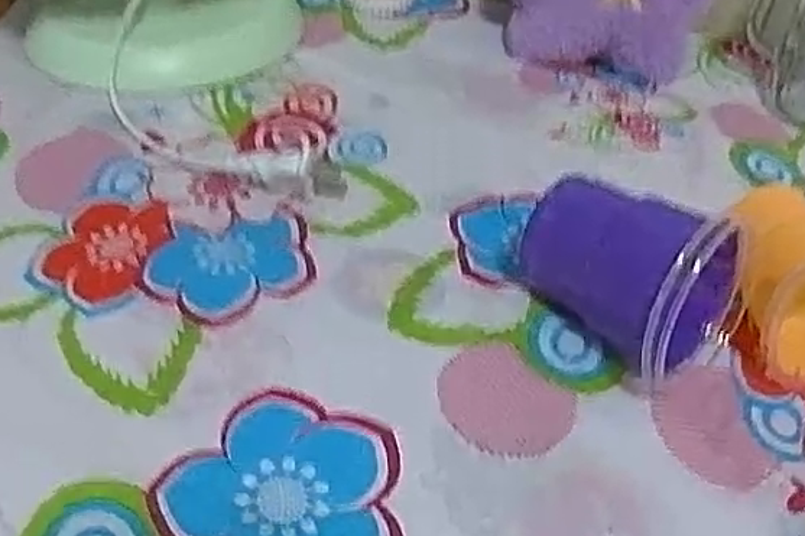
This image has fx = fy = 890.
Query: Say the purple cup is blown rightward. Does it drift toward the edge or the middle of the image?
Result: the edge
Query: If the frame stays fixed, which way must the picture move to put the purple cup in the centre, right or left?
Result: left
